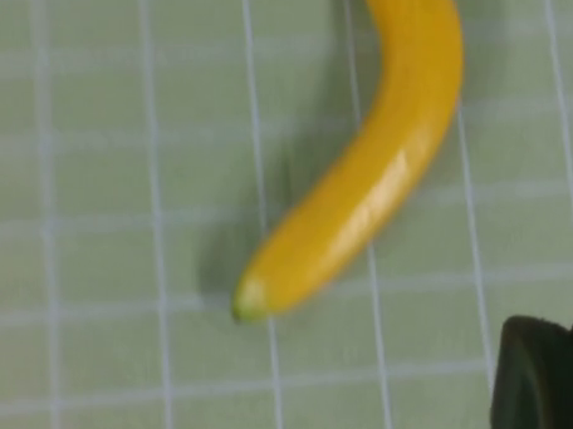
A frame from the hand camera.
1. Where in the image can you see the banana?
(368, 151)
